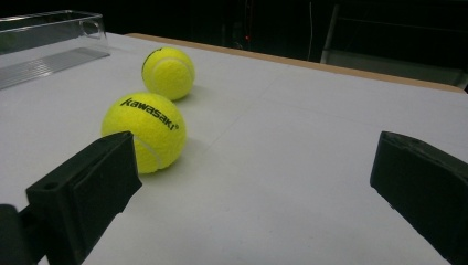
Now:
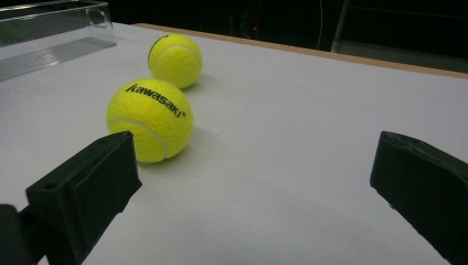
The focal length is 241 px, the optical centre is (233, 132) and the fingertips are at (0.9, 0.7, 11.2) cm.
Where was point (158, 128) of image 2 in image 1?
[152, 141]
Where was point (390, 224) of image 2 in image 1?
[381, 230]
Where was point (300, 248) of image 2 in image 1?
[290, 255]
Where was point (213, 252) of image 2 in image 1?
[205, 260]
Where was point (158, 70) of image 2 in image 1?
[151, 82]
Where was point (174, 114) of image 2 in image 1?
[168, 127]
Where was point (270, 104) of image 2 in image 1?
[261, 115]
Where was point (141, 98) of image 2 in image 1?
[136, 112]
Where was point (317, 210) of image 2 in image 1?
[308, 217]
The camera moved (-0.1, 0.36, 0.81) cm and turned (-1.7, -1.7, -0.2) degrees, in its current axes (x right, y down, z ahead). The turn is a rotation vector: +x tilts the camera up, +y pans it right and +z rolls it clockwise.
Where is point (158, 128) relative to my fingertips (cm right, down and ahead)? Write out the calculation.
Same point in image 1: (152, 141)
Lens distortion: small
With the camera's turn undone = (152, 141) rotated by (1.7, 1.7, 0.2) degrees = (160, 134)
Shift in y = 134 - 128 = 6 px, too small to triangulate
Estimated depth ≈ 16.7 cm
Right of the camera = (x - centre x) · depth / focal length = (158 - 233) · 16.7 / 241 = -5.2 cm
Down from the camera = (y - centre y) · depth / focal length = (128 - 132) · 16.7 / 241 = -0.3 cm
Offset = (right, down, depth) - fingertips = (-5.2, -0.3, 16.7) - (0.9, 0.7, 11.2) = (-6.1, -1.0, 5.5) cm
Between the fingers? no
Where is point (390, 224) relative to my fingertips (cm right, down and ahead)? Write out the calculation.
Same point in image 1: (381, 230)
Lens distortion: small
With the camera's turn undone = (381, 230) rotated by (1.7, 1.7, 0.2) degrees = (389, 224)
Shift in x = 389 - 390 = -1 px, too small to triangulate
Estimated depth ≈ 15.7 cm
Right of the camera = (x - centre x) · depth / focal length = (390 - 233) · 15.7 / 241 = 10.2 cm
Down from the camera = (y - centre y) · depth / focal length = (224 - 132) · 15.7 / 241 = 6.0 cm
Offset = (right, down, depth) - fingertips = (10.2, 6.0, 15.7) - (0.9, 0.7, 11.2) = (9.3, 5.3, 4.5) cm
Between the fingers? no
